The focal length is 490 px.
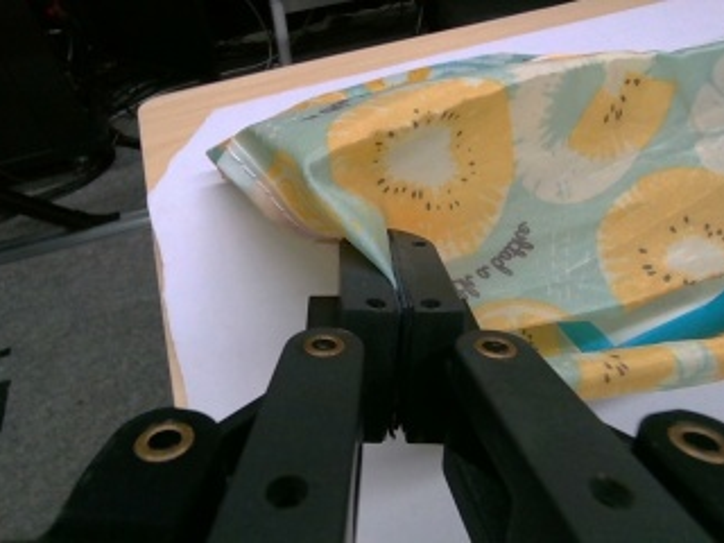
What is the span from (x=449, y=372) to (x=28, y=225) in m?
1.572

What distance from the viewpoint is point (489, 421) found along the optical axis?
64mm

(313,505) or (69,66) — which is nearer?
(313,505)

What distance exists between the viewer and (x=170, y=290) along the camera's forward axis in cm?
29.8

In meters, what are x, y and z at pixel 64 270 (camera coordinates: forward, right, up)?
(1.223, -0.756, 0.003)

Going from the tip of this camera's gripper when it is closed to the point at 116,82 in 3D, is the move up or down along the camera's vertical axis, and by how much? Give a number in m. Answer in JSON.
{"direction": "up", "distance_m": 0.718}

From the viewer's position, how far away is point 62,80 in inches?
52.07

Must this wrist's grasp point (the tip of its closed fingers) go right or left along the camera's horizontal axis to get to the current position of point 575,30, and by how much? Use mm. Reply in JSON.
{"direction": "right", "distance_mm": 220}

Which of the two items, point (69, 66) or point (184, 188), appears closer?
point (184, 188)

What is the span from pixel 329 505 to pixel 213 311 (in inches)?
9.92

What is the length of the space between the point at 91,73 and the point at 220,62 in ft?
1.537

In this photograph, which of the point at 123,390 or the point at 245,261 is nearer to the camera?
the point at 245,261

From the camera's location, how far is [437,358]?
0.085 meters

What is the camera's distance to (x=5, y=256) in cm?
126.0

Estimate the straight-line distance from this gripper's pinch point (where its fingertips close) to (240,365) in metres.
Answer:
0.168

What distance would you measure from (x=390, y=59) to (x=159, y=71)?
1483mm

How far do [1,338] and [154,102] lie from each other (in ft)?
2.973

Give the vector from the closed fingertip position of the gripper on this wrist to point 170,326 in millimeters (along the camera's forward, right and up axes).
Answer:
(167, -117, -24)

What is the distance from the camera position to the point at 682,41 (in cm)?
49.5

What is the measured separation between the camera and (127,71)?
1784mm

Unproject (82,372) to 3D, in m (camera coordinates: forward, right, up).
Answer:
(1.020, -0.592, -0.213)

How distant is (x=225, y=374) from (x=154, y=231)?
13.5cm

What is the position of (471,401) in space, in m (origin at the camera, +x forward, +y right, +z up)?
(0.070, 0.015, -0.018)

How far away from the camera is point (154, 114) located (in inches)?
19.20

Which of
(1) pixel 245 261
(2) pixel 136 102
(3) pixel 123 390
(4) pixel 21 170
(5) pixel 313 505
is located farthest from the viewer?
(2) pixel 136 102

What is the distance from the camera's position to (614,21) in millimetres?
534

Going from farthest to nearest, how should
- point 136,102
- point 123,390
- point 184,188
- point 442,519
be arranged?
point 136,102
point 123,390
point 184,188
point 442,519
